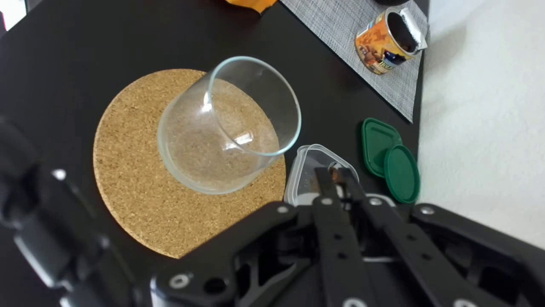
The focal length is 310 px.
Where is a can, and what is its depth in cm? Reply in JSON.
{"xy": [390, 41], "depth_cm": 45.9}
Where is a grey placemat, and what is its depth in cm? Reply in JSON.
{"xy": [335, 18], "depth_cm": 49.6}
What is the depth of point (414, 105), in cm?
56.8
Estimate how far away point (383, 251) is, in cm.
10.3
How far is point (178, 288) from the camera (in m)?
0.082
